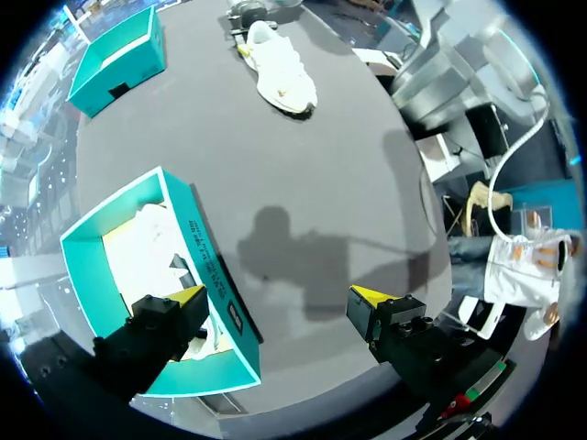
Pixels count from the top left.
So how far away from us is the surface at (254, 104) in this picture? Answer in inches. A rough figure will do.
Maybe 15 in.
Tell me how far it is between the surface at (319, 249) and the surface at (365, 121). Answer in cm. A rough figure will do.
About 35 cm apart.
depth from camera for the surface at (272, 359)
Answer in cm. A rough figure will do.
The camera is 37 cm from the surface at (272, 359).
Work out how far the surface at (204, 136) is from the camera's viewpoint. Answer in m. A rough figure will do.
Depth: 0.37 m.
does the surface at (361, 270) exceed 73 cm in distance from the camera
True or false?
False.
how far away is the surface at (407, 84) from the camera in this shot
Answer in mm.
573 mm or so.
